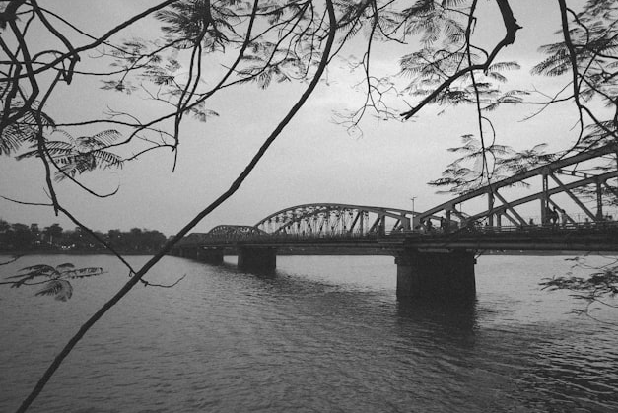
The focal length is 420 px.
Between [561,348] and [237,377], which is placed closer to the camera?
[237,377]

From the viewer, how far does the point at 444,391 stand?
441 inches

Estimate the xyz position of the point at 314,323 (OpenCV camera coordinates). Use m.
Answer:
(0.46, 6.20, 22.26)

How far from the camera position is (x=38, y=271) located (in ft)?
11.4

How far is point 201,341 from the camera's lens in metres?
18.2

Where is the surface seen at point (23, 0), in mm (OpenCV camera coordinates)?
(-1059, -775, 1711)

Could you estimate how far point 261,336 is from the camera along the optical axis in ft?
62.5

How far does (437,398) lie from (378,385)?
173 centimetres

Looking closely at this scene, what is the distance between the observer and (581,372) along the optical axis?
495 inches

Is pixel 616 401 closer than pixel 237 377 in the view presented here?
Yes

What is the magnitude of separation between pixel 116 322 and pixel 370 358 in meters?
14.2

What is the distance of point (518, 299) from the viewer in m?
32.5

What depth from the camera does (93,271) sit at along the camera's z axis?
4.89m

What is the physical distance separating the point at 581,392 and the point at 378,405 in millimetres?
5719

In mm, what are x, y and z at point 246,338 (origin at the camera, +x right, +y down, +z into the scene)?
(-2553, 5744, 18639)

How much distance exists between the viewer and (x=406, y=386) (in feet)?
38.2

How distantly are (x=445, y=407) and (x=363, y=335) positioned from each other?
8.96m

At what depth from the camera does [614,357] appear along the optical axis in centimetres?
1396

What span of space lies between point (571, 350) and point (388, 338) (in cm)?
721

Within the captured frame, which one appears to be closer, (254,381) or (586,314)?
(254,381)

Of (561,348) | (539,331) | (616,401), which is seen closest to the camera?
(616,401)

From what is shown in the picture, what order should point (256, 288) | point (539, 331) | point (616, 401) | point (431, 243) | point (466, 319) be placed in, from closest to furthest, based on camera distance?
1. point (616, 401)
2. point (539, 331)
3. point (466, 319)
4. point (431, 243)
5. point (256, 288)

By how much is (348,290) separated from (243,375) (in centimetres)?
2869
